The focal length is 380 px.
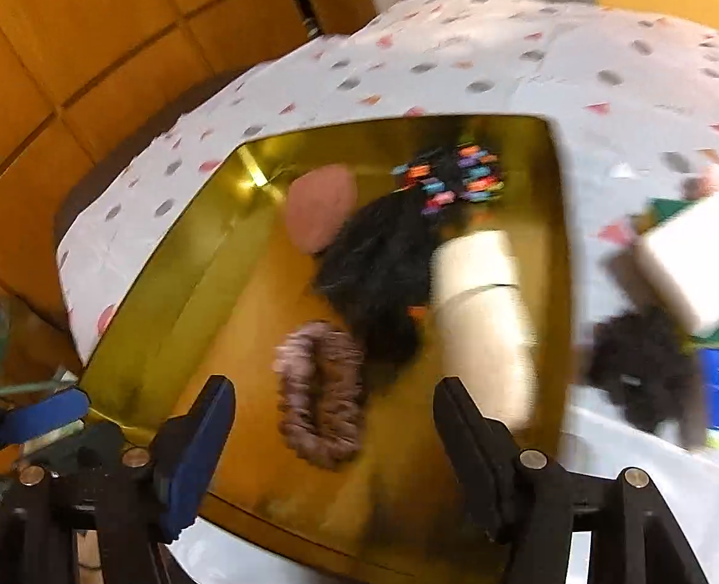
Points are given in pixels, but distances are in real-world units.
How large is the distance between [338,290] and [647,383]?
0.561ft

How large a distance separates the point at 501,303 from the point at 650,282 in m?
0.087

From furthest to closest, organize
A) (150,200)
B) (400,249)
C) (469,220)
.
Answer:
(150,200) → (469,220) → (400,249)

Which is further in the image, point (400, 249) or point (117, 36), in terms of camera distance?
point (117, 36)

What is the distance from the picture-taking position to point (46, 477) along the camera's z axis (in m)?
0.058

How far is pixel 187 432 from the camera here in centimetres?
8.2

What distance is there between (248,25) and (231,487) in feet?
3.702

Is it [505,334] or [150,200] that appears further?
[150,200]

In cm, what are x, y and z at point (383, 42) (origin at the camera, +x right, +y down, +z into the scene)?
(4.3, -37.8, 49.0)

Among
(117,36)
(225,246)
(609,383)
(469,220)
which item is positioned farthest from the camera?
(117,36)

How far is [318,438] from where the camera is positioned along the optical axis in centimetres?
17.7

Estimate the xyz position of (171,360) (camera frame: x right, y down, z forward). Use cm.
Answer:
(-14.0, 5.2, 25.8)

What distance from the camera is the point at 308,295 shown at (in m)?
0.256

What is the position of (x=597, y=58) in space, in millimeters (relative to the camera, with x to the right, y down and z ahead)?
(311, -290, 346)

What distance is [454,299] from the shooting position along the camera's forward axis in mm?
184

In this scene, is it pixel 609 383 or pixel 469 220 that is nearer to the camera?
pixel 609 383

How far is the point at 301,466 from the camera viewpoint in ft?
0.613

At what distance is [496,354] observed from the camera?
157 millimetres

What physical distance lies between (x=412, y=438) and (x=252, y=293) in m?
0.157

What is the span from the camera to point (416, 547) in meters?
0.147

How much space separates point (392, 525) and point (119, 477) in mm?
135

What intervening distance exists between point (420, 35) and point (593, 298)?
480 millimetres

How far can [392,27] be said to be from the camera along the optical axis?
59.6 cm
